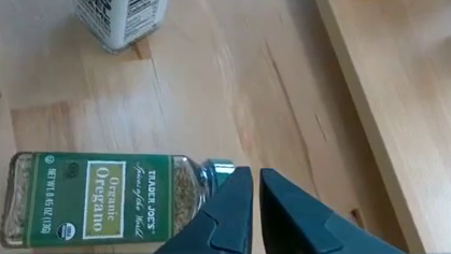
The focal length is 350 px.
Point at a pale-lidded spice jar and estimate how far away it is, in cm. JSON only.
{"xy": [92, 199], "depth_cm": 15.7}
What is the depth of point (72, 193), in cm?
15.5
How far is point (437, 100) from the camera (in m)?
0.244
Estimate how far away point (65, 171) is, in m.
0.157
